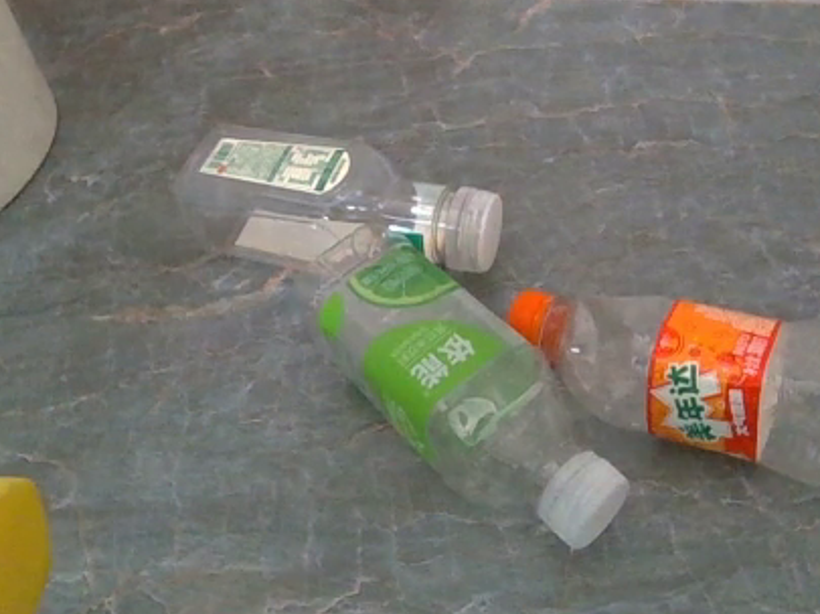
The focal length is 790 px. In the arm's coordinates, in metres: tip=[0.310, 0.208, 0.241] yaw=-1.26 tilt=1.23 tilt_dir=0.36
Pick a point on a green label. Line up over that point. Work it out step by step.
Green label: pixel (399, 278)
Going straight down, the gripper lands: below the picture
Error right in the picture ~ -0.042 m
Error up in the picture ~ 0.177 m
Picture right, in the arm's axes = (cos(yaw), sin(yaw)) = (cos(-1.26), sin(-1.26)) = (0.306, -0.952)
Picture up, in the arm's axes = (-sin(yaw), cos(yaw)) = (0.952, 0.306)
Move = error right * picture right + error up * picture up = -0.042 * (0.306, -0.952) + 0.177 * (0.952, 0.306) = (0.156, 0.094) m
New position = tip + move = (0.310, 0.208) + (0.156, 0.094) = (0.466, 0.302) m
Distance to move = sqrt(0.156**2 + 0.094**2) = 0.182 m
Lined up before the move (within 0.02 m)? 0.182 >= 0.02, so no
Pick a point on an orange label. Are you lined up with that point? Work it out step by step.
Orange label: pixel (709, 359)
Going straight down, the gripper lands: below the picture
Error right in the picture ~ 0.076 m
Error up in the picture ~ 0.127 m
Picture right, in the arm's axes = (cos(yaw), sin(yaw)) = (cos(-1.26), sin(-1.26)) = (0.306, -0.952)
Picture up, in the arm's axes = (-sin(yaw), cos(yaw)) = (0.952, 0.306)
Move = error right * picture right + error up * picture up = 0.076 * (0.306, -0.952) + 0.127 * (0.952, 0.306) = (0.144, -0.033) m
New position = tip + move = (0.310, 0.208) + (0.144, -0.033) = (0.454, 0.175) m
Distance to move = sqrt(0.144**2 + (-0.033)**2) = 0.148 m
Lined up (within 0.02 m)? 0.148 >= 0.02, so no
